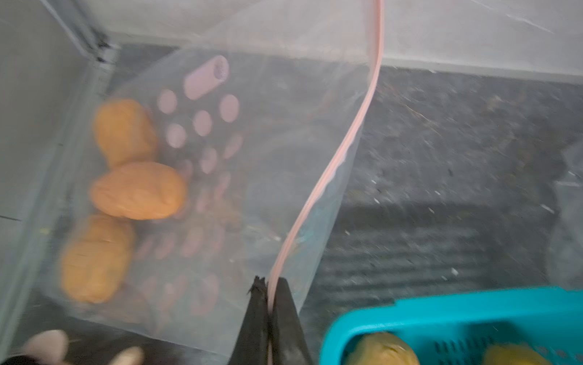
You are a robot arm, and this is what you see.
Input: hey which is further back, point (x=447, y=291) or point (x=449, y=161)
Output: I'd go with point (x=449, y=161).
Input: Compared with point (x=77, y=295), is point (x=544, y=130) farther from the camera? (Y/N)
Output: Y.
Input: Camera-wise, point (x=136, y=358) or point (x=546, y=89), which is closer?
Output: That would be point (x=136, y=358).
Input: Estimate depth: point (x=466, y=140).
Output: Somewhere near 384 mm.
Input: need distance point (x=77, y=295) to point (x=447, y=291)
Output: 400 mm or so.
